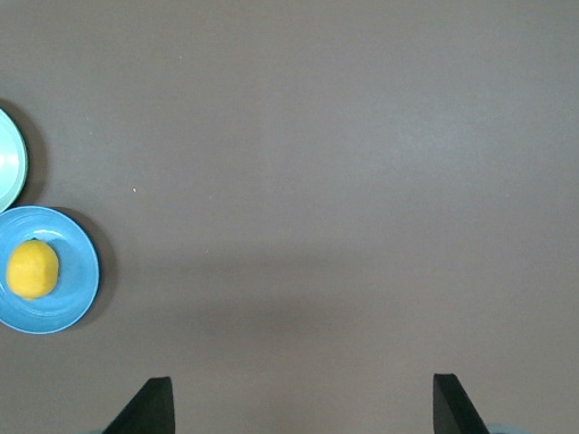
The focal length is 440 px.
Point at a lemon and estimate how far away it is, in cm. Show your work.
Position in the image: (32, 267)
Edges: (23, 298), (42, 241)
Span in the image = sqrt((42 - 23)^2 + (298 - 241)^2) = 60 px
Physical span ≈ 8.7 cm
Distance from the camera = focal length * physical span / span in the image = 440 * 8.7 / 60 = 63.8 cm
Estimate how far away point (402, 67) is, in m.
0.637
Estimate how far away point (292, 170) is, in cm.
65.9
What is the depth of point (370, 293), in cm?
67.2
